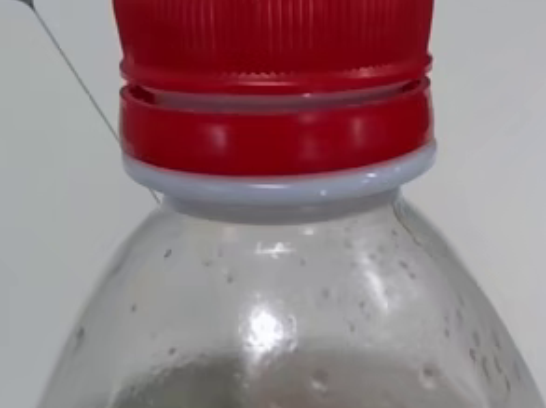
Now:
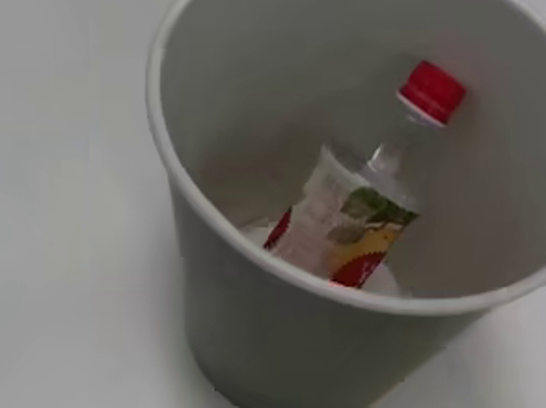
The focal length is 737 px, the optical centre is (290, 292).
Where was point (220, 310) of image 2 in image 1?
out of view
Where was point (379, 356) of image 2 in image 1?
out of view
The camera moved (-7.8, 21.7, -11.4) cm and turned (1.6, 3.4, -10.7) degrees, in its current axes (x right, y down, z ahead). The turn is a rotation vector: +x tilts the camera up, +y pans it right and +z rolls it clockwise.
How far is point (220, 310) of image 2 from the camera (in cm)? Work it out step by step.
In image 1: out of view, so can't triangulate
Depth by eye ≈ 34.7 cm
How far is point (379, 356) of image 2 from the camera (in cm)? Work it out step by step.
In image 1: out of view, so can't triangulate
Depth by eye ≈ 33.1 cm
